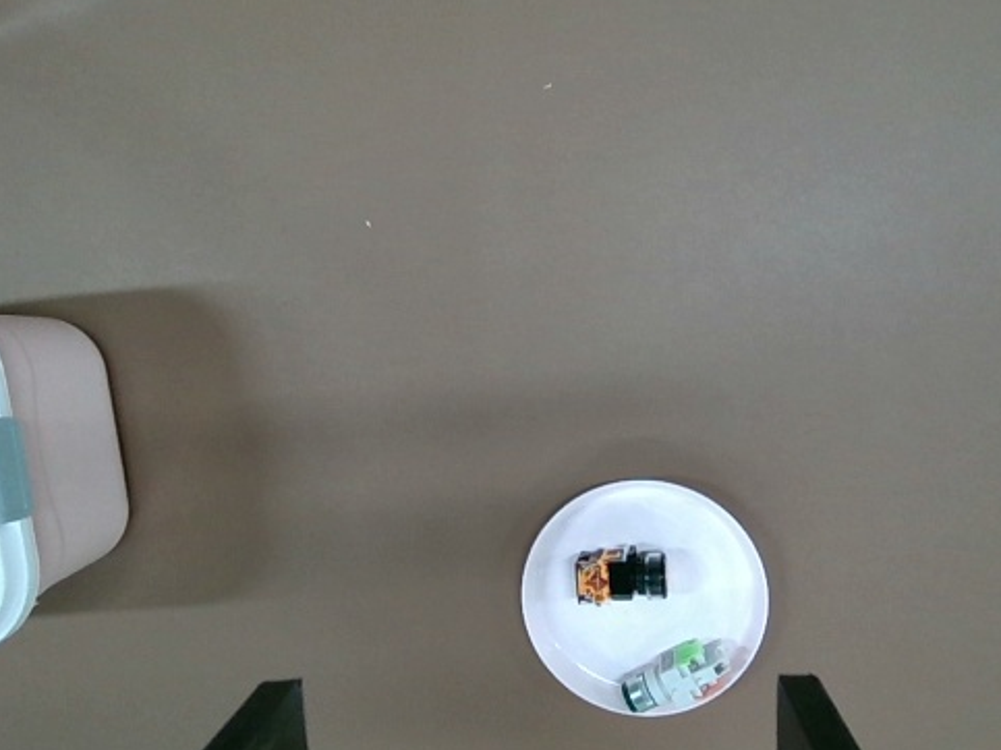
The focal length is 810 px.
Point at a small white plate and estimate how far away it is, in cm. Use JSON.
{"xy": [591, 645], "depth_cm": 61.9}
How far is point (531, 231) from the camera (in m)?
0.589
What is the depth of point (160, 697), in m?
0.668
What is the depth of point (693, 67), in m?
0.563
